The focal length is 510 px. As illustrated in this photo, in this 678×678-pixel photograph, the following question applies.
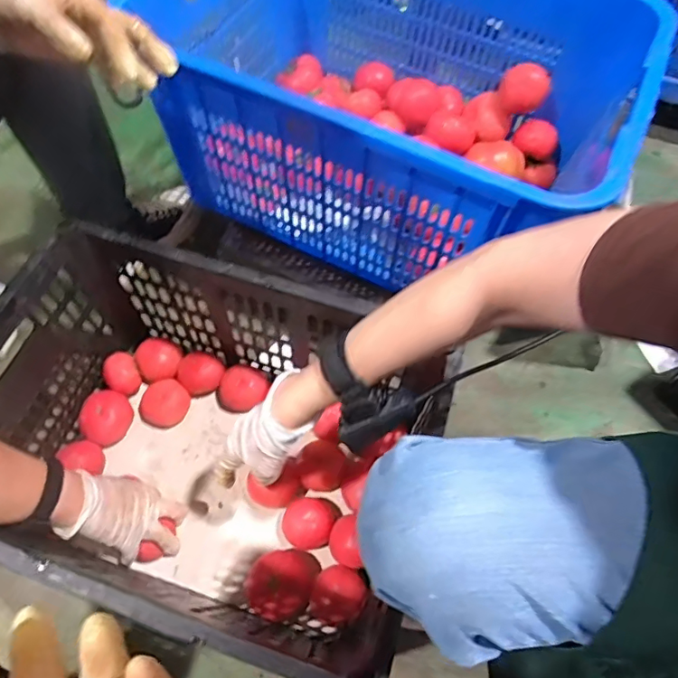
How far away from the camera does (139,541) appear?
63.9 cm

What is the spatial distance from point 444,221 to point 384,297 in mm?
222

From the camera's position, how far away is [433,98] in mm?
826

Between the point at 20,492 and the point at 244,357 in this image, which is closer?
the point at 20,492

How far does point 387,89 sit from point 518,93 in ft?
0.706

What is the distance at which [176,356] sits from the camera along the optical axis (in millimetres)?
797

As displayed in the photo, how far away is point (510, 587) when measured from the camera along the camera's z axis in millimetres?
281

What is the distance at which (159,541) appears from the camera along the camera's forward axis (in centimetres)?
65.9

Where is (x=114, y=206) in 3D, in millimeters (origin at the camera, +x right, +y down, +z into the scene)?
(-356, -210, 801)

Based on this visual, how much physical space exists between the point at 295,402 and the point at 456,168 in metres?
0.283

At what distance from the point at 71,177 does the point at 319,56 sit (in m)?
0.504

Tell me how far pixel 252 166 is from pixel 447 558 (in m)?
0.588

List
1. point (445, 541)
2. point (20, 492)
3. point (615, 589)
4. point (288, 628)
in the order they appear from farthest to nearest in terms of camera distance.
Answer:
point (288, 628) → point (20, 492) → point (615, 589) → point (445, 541)

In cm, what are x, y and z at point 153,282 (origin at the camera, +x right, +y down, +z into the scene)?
(-25.1, -7.6, 68.4)

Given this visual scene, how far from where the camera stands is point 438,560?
278mm

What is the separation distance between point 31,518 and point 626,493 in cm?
55.2

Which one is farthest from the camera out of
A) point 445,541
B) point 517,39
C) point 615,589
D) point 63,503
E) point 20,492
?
point 517,39

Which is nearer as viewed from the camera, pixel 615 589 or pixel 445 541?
pixel 445 541

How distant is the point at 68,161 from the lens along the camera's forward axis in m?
0.727

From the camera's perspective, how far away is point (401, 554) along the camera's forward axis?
11.27 inches

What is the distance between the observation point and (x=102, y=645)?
0.673 ft

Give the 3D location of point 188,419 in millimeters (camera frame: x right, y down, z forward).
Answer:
(-239, 129, 804)

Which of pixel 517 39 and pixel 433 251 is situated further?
pixel 517 39
